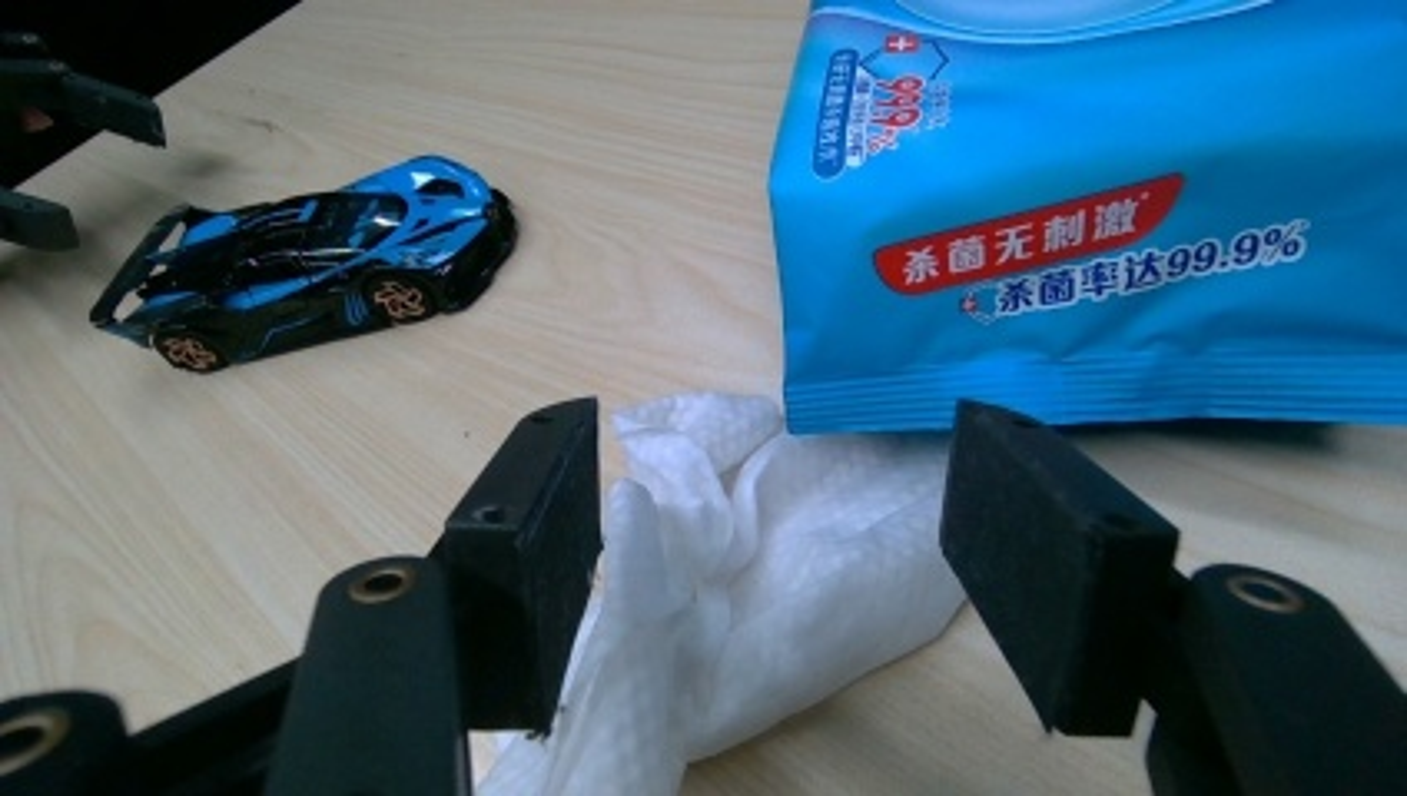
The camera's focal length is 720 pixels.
> The car at (287, 273), length end to end? (Unit: centimetres)
Approx. 15.9 cm.
> Can you tell how far the car at (287, 273) is from the camera? (Unit: centimetres)
Approx. 25.1 cm.
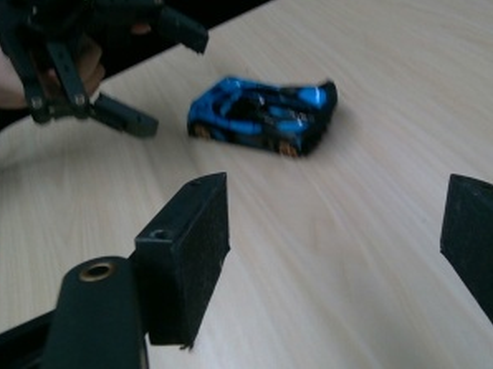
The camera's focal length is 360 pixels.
> The toy car at (248, 113), length end to end? (Unit: centimetres)
Approx. 13.2 cm.
> Can you tell how far the toy car at (248, 113) is from the camera? (Unit: centimetres)
Approx. 31.9 cm.
